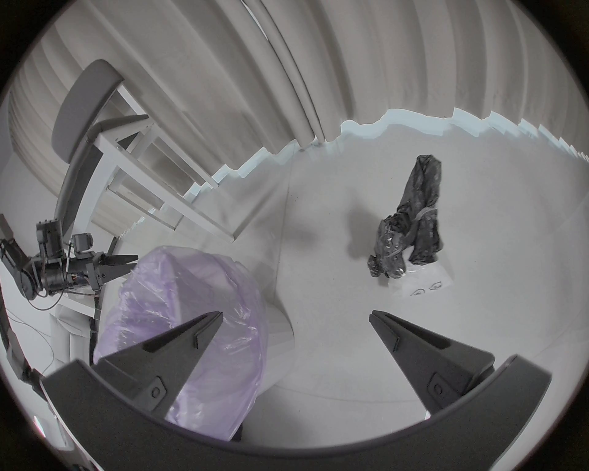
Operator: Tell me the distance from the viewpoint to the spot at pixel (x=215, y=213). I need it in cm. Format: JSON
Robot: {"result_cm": 58.9}
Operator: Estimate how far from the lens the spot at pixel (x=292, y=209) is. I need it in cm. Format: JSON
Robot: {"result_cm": 42.7}
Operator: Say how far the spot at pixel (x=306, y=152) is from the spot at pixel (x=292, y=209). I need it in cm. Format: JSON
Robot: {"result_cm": 25.3}
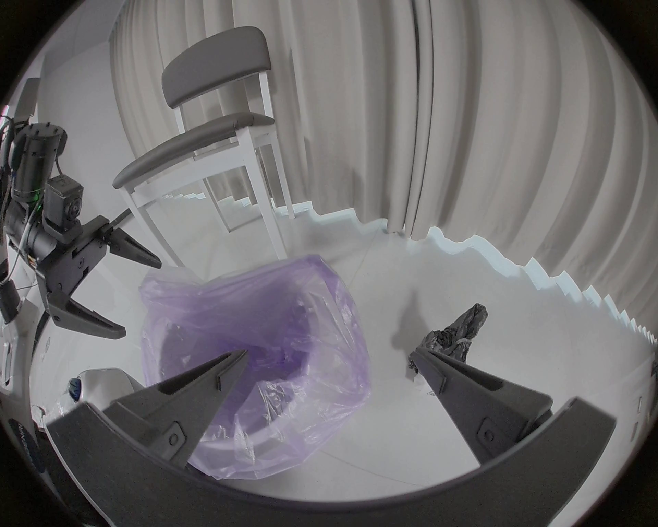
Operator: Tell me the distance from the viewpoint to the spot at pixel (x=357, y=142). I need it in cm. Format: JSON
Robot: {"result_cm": 50.5}
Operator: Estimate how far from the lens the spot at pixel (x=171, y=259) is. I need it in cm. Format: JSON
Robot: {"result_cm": 41.5}
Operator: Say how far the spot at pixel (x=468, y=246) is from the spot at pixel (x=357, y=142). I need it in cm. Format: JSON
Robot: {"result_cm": 55.7}
